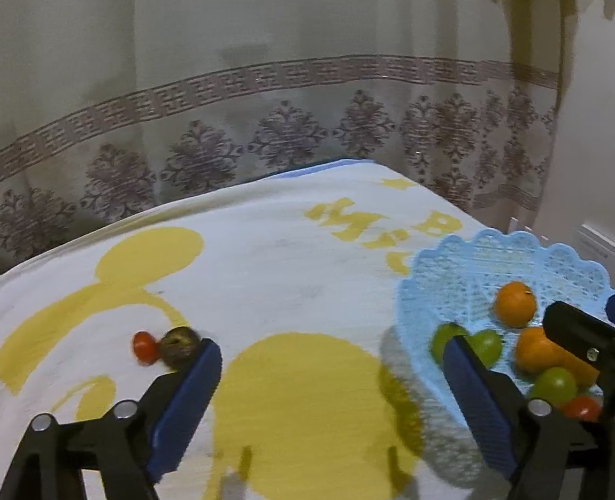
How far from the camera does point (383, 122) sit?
24.01 inches

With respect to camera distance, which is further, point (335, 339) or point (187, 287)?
point (187, 287)

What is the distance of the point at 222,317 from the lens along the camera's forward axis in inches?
11.40

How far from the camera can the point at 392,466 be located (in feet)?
0.555

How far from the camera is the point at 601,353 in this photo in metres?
0.081

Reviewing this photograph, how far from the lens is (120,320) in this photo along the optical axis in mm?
290

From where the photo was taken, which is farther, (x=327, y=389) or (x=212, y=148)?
(x=212, y=148)

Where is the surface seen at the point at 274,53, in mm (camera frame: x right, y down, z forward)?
(-59, -321, 468)

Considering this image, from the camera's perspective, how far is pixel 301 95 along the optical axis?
526 millimetres

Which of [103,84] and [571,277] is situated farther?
[103,84]

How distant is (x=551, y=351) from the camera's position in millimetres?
173

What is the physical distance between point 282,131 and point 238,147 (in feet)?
0.271

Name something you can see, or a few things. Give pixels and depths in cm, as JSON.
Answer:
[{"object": "towel", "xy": [282, 285], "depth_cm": 31.5}]

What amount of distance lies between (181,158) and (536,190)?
0.987m

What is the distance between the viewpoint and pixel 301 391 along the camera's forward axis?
0.736 ft

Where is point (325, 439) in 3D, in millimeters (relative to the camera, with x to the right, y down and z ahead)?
(10, 126, 192)

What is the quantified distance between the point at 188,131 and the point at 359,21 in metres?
0.357

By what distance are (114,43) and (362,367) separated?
523mm
